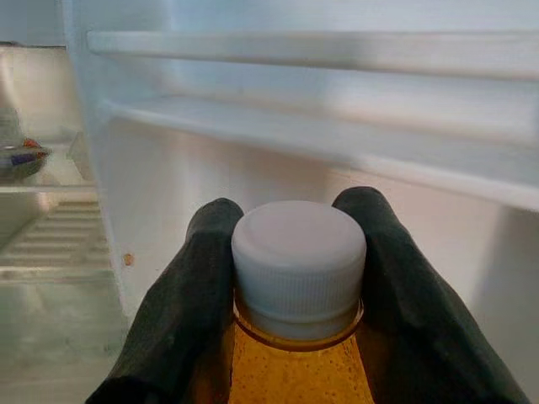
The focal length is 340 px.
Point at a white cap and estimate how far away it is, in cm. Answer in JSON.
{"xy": [298, 250], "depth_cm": 6.5}
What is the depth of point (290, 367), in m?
0.069
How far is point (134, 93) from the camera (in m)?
0.232
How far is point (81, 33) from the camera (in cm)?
20.6
